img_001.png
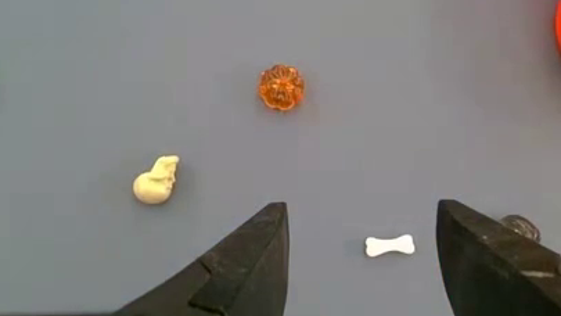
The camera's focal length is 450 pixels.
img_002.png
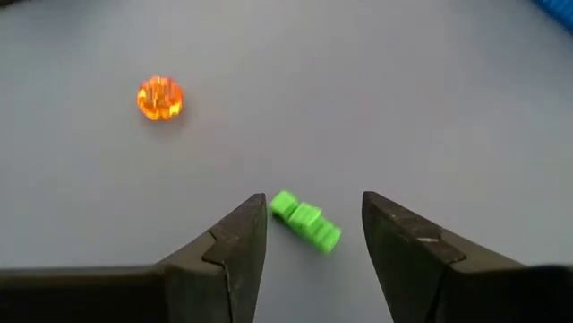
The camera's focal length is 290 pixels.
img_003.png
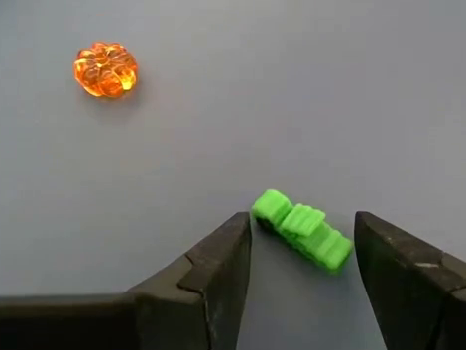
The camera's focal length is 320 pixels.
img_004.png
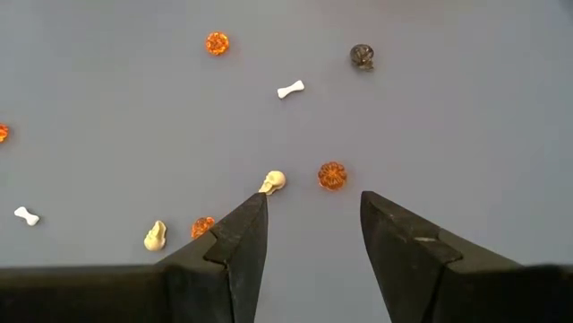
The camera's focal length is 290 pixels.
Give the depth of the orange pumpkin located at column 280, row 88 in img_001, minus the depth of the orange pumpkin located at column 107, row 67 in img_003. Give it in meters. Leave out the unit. 0.105
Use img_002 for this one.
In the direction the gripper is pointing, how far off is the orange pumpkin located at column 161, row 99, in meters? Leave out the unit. 0.057
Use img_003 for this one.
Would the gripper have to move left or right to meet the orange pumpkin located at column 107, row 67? left
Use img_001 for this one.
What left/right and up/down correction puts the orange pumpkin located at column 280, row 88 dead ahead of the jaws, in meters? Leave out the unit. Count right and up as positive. [-0.030, 0.006]
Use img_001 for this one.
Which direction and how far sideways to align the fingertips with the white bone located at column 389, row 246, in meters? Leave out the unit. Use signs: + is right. 0.025
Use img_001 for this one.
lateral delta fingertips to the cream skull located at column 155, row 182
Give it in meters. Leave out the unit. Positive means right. -0.082
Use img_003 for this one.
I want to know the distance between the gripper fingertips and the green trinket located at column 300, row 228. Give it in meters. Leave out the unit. 0.016
